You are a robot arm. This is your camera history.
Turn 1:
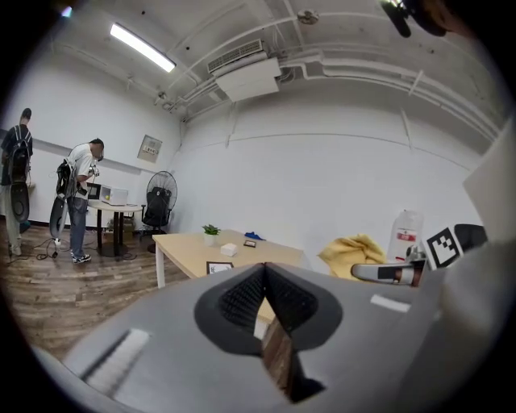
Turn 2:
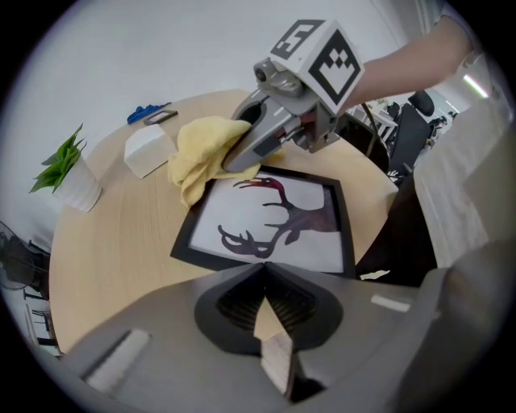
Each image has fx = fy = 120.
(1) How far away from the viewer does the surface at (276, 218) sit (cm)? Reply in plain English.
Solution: 14 centimeters, roughly.
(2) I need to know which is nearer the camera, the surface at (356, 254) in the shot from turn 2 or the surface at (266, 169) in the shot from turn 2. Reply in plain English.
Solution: The surface at (356, 254) in the shot from turn 2 is closest.
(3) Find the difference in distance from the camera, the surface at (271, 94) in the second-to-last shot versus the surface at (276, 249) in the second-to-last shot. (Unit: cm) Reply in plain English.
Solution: Around 57 centimeters deeper.
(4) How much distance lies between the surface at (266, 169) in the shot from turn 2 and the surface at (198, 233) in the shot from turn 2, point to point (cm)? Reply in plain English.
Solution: About 13 centimeters apart.
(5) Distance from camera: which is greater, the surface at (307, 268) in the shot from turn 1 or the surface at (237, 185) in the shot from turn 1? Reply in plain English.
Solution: The surface at (237, 185) in the shot from turn 1, I'd say.
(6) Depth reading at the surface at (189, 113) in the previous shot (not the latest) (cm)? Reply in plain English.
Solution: Looks like 249 centimeters.
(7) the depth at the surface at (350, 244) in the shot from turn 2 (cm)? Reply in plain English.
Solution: It's about 12 centimeters away.
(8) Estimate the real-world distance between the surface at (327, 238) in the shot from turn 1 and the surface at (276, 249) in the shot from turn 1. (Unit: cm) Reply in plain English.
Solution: Straight line: 54 centimeters.
